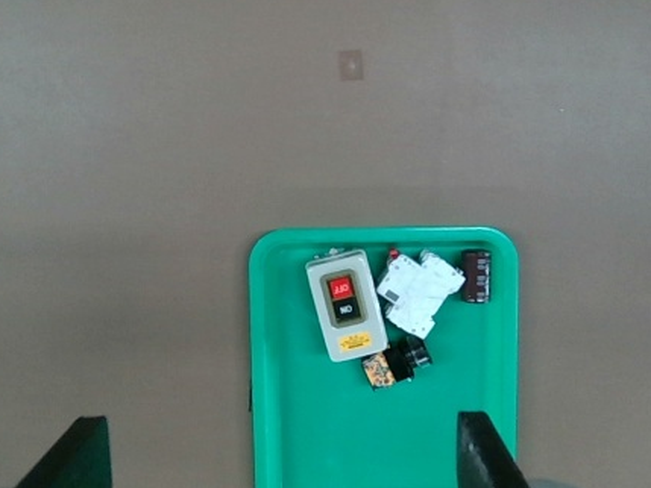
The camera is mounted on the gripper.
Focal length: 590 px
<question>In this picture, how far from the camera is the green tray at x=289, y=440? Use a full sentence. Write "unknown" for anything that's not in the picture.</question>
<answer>The distance between the camera and the green tray at x=289, y=440 comes out to 63.2 cm.</answer>
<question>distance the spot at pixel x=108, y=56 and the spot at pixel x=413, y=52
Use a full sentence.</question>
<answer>Between the spot at pixel x=108, y=56 and the spot at pixel x=413, y=52, the distance is 30.2 cm.</answer>
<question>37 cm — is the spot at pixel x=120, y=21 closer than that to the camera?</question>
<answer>no</answer>
